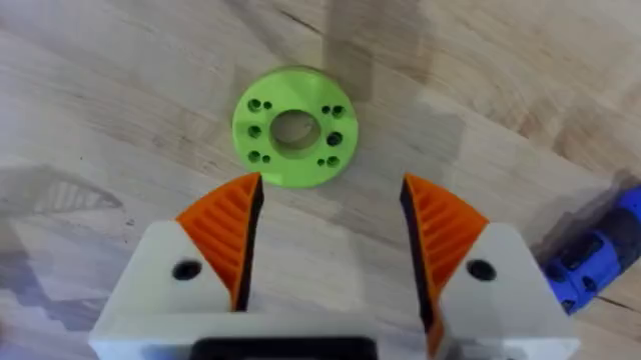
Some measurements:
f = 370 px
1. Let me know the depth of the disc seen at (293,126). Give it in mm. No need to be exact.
272 mm
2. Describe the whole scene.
A wrist or hand-held camera looks down at a light wooden surface, with two gripper fingers reaching in from the bottom. A green ring-shaped part with several holes lies ahead of them, and a blue and black object is partly visible at the right edge. Soft shadows fall across the surface.
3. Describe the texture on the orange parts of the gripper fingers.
The orange parts have a series of ridges running across them.
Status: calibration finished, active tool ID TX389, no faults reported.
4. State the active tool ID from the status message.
The active tool ID is TX389.
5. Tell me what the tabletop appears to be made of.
The tabletop appears to be made of wood.
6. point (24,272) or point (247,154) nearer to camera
point (247,154)
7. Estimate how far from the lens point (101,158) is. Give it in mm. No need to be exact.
285 mm
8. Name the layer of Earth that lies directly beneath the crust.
The mantle
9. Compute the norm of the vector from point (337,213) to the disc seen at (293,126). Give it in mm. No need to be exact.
88 mm
